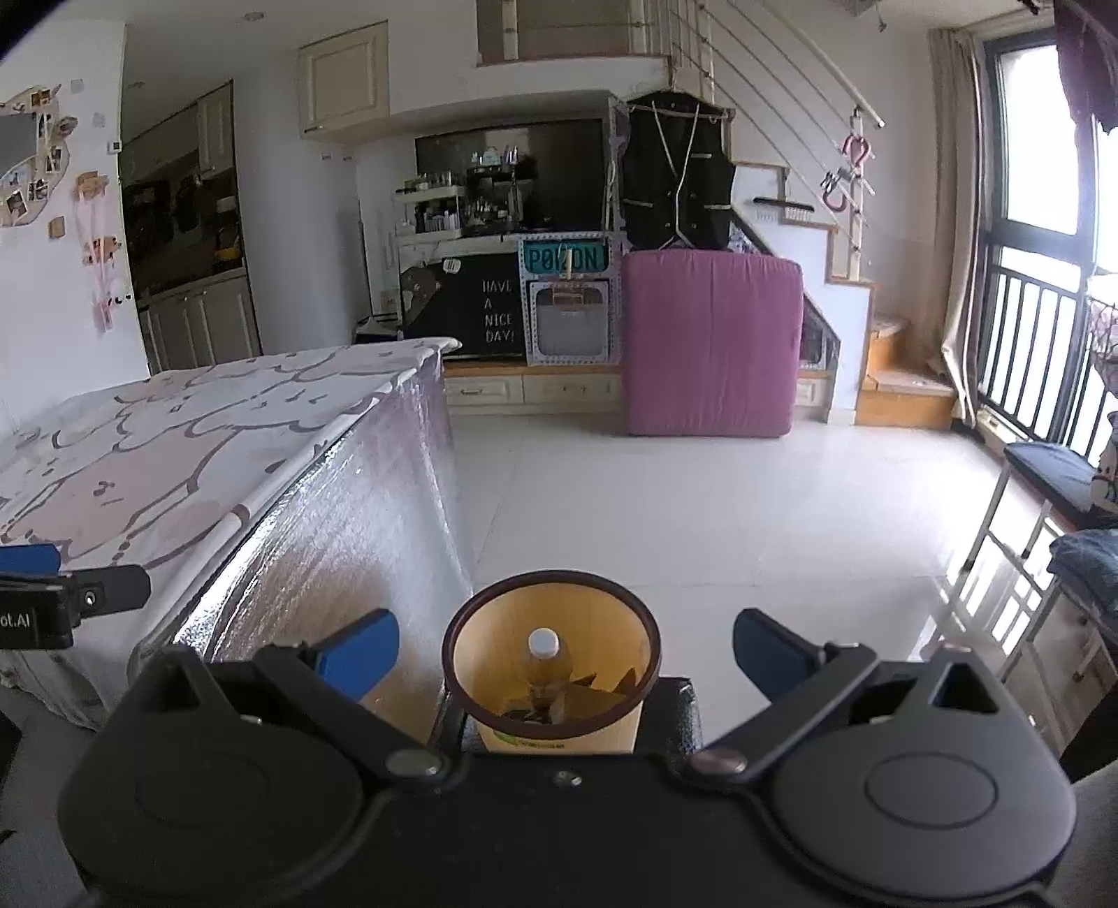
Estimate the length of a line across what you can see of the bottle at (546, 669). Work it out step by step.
Real size ~ 5.5 cm
Endpoints: (525, 669), (572, 669)
Size in the image = 572 - 525 = 47 px
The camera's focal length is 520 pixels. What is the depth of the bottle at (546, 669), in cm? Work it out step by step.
Depth = focal length * real size / size in the image = 520 * 5.5 / 47 = 60.9 cm
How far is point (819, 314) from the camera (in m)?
2.01
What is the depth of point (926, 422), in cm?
215.5
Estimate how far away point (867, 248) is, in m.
2.16
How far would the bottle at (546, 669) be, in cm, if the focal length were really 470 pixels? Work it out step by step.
Depth = focal length * real size / size in the image = 470 * 5.5 / 47 = 55.0 cm
